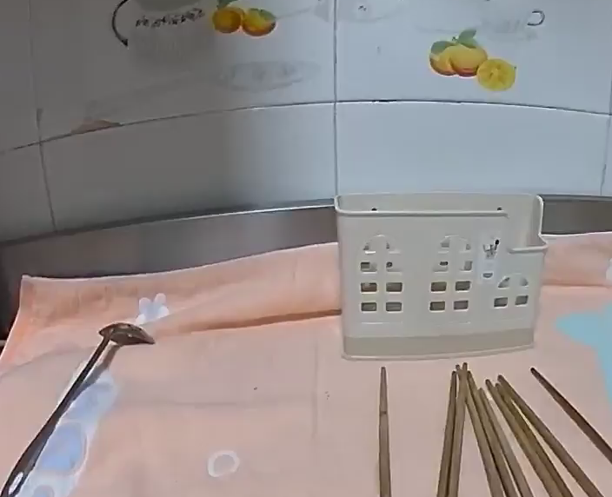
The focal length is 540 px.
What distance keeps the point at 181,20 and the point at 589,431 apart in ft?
1.79

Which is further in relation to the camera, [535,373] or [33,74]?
[33,74]

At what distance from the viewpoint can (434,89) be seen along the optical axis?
0.56 metres

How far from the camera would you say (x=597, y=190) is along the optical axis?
0.60m

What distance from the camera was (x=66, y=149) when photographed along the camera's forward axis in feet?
1.83

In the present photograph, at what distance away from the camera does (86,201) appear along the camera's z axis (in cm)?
57.9

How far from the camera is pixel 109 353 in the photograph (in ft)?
1.64

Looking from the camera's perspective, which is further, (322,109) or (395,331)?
(322,109)

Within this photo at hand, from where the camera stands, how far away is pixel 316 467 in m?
0.36

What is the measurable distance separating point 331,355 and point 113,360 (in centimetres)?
21.5

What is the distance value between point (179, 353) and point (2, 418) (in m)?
0.19

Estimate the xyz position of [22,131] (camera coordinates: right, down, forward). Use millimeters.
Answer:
(-325, -147, 544)

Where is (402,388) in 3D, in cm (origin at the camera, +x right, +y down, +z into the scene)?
(8.2, 11.9, 44.1)

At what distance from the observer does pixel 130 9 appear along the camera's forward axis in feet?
1.68

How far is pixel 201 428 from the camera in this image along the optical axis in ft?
1.33

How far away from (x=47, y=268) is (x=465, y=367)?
0.47 meters

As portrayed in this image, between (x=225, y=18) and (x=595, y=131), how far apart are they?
44.1 centimetres

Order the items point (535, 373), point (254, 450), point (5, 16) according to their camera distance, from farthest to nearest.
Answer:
point (5, 16) → point (535, 373) → point (254, 450)

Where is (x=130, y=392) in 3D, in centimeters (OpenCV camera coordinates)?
(-16.0, 12.1, 45.2)

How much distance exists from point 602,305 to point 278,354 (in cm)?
38.6

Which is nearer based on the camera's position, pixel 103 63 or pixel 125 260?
pixel 103 63

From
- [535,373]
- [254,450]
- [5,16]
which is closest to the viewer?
[254,450]

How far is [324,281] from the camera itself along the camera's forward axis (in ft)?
1.86
